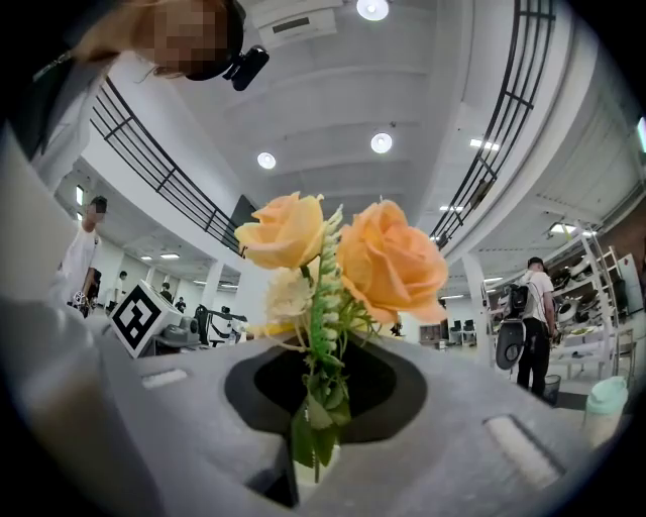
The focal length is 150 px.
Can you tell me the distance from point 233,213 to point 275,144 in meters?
2.63

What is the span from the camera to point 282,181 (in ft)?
18.48

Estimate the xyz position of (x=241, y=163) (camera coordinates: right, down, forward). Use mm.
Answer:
(-2921, -3094, 4410)

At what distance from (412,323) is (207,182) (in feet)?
26.91

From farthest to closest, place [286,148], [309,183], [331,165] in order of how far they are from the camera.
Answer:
[309,183], [331,165], [286,148]

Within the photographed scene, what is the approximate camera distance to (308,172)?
5275 mm

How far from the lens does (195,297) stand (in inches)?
261.52

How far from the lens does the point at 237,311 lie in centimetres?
373.4

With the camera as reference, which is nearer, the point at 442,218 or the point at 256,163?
the point at 442,218

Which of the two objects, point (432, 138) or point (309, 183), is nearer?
point (432, 138)

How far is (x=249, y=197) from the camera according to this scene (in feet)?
16.44

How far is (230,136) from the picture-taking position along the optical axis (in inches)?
141.07

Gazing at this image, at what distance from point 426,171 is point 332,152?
3.06 metres

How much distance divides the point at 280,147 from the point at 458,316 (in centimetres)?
1020.8

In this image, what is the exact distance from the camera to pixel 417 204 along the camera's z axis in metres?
5.01

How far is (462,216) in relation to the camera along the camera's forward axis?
2.87 meters

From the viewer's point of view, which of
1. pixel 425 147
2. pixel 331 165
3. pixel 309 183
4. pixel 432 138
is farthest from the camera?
pixel 309 183

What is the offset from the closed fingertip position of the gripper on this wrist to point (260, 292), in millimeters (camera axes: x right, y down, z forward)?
(-1732, 980, 3677)

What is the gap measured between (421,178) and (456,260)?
3026 mm

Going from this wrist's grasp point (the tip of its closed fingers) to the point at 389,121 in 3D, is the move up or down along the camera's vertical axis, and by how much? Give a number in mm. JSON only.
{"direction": "up", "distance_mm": 3867}

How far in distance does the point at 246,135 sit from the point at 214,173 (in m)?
1.50

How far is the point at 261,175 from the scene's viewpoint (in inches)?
205.20

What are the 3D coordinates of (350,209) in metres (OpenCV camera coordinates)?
(1.125, -2.061, 7.010)

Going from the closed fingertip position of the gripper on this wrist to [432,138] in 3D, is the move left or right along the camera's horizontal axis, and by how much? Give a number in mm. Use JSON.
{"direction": "right", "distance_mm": 2864}

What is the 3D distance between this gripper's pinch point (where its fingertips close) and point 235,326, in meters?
4.02

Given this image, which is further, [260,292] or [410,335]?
[410,335]

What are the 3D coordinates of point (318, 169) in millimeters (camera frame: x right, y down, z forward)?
(-308, -3069, 5168)
